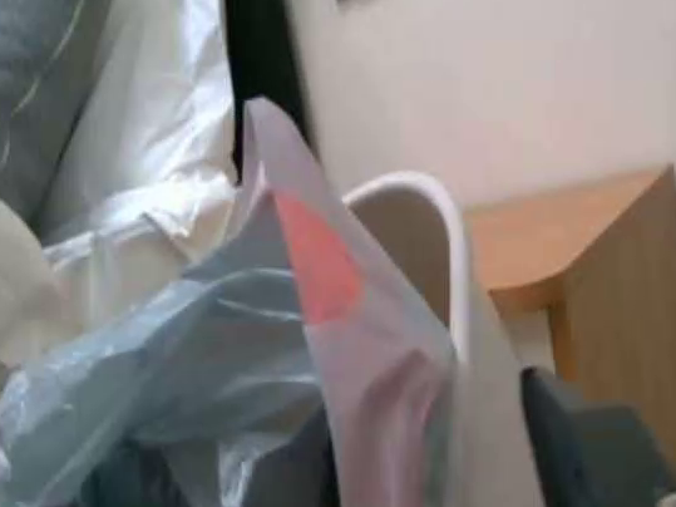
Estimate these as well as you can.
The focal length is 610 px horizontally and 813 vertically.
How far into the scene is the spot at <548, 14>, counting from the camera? Roughly 670 millimeters.
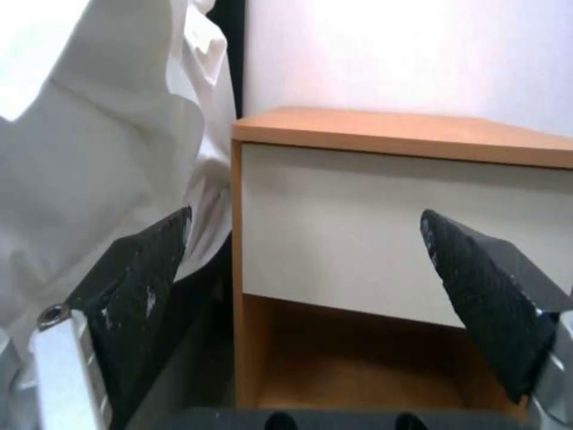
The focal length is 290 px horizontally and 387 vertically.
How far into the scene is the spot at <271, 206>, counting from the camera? Roughly 330 millimeters.
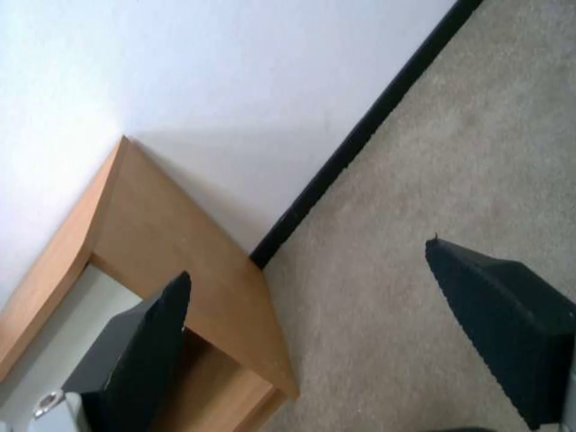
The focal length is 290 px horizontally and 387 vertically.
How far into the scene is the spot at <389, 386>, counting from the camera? Roughly 523 millimeters.
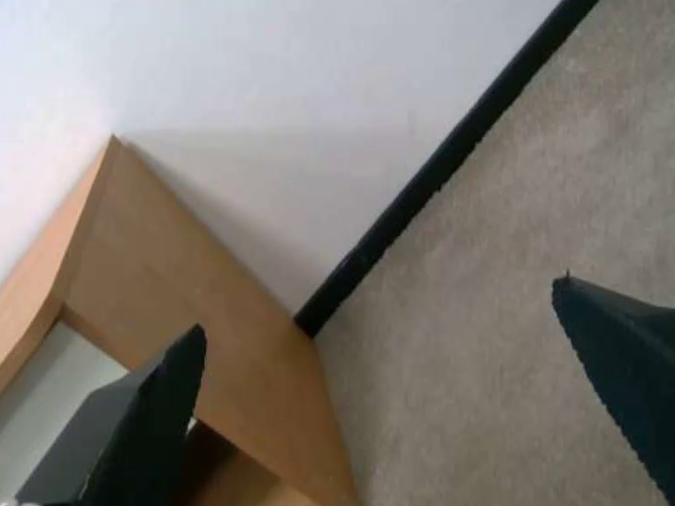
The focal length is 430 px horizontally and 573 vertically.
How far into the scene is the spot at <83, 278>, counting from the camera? Roughly 415 millimeters.
